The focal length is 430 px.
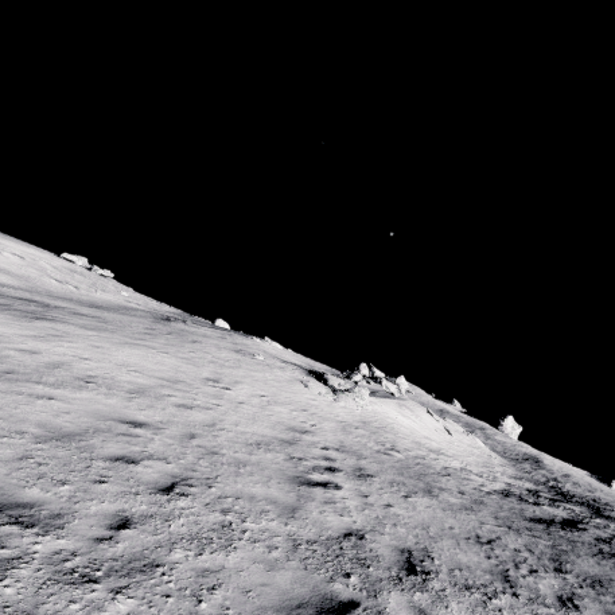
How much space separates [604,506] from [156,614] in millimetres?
24854

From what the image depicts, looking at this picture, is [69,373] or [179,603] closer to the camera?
[179,603]

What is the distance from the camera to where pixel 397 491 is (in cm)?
1088

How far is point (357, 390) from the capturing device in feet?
64.2

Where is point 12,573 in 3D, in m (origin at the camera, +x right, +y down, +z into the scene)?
(-2.75, 2.51, 4.06)

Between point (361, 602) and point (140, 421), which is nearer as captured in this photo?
point (361, 602)

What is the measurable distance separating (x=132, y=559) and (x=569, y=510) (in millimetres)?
18189

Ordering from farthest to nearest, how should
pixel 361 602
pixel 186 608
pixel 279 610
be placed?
pixel 361 602
pixel 279 610
pixel 186 608

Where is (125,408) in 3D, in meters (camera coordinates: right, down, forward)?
(-4.09, 2.33, 9.81)

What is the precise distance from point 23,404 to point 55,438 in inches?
55.3

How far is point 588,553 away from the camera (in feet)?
36.5

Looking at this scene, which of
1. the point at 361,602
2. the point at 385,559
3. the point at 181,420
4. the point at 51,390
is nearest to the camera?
the point at 361,602

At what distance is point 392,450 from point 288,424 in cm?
421

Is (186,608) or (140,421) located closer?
(186,608)

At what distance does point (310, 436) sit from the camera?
42.9 feet

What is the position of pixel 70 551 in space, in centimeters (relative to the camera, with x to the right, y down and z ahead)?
(-253, 263, 463)

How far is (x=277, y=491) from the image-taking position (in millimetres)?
8167

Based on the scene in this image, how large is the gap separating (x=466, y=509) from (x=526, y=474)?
14758mm

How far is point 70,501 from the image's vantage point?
5.55m

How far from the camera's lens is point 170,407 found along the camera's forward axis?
1102cm

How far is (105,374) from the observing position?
11.6 metres

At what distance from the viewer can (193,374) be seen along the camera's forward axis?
14.5 meters

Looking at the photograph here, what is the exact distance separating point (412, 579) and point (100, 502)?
4.72 meters
